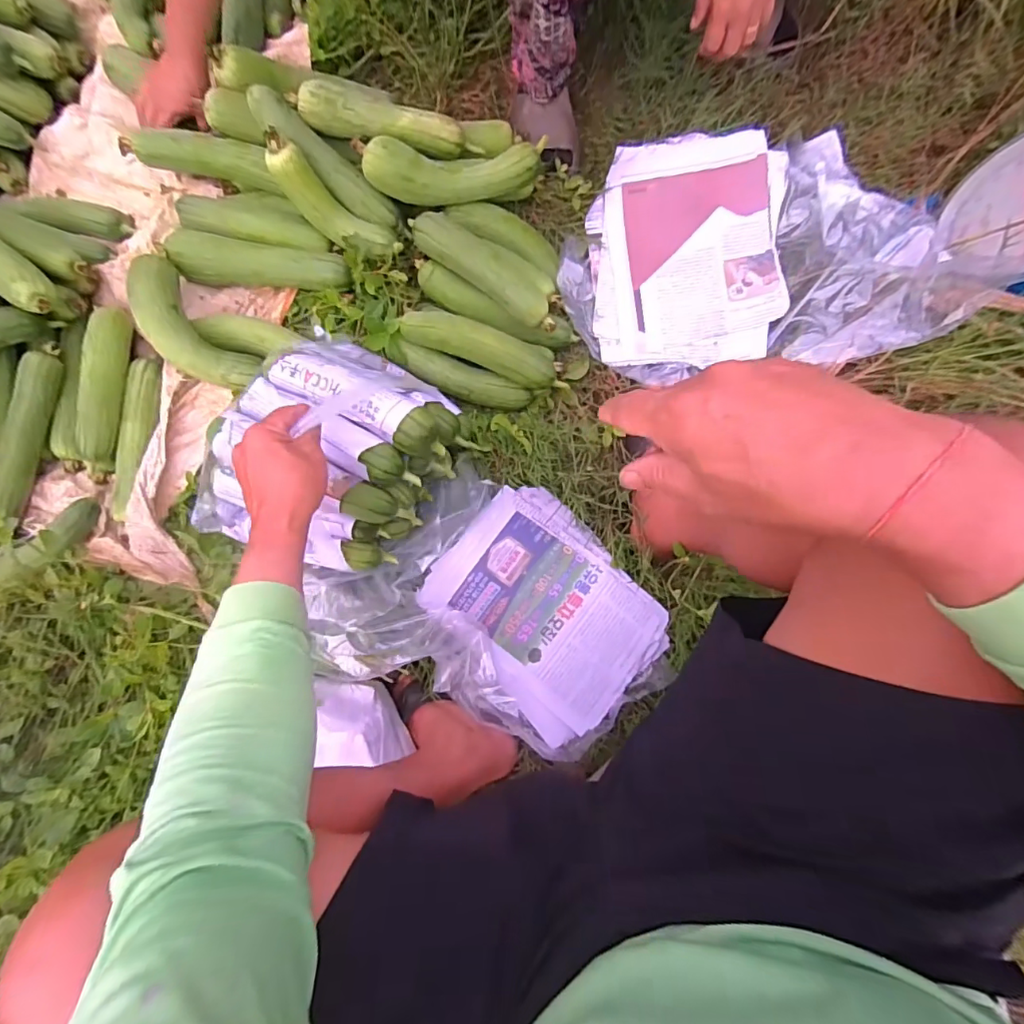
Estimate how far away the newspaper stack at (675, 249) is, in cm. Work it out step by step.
Endpoints: (696, 133), (697, 369)
True span ≈ 32.9 cm
Span in the image = √((697 - 696)² + (369 - 133)²) = 236 px
Focal length ≈ 500 px
Distance = focal length · true span / span in the image = 500 · 32.9 / 236 = 69.7 cm
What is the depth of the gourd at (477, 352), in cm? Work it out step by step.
Endpoints: (401, 316), (557, 376)
True span ≈ 22.8 cm
Span in the image = √((557 - 401)² + (376 - 316)²) = 167 px
Distance = focal length · true span / span in the image = 500 · 22.8 / 167 = 68.3 cm
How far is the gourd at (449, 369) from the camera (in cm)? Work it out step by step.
Endpoints: (385, 350), (526, 408)
True span ≈ 21.8 cm
Span in the image = √((526 - 385)² + (408 - 350)²) = 152 px
Distance = focal length · true span / span in the image = 500 · 21.8 / 152 = 71.7 cm
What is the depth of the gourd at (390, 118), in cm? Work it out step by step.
Endpoints: (296, 99), (467, 146)
True span ≈ 25.0 cm
Span in the image = √((467 - 296)² + (146 - 99)²) = 177 px
Distance = focal length · true span / span in the image = 500 · 25.0 / 177 = 70.6 cm
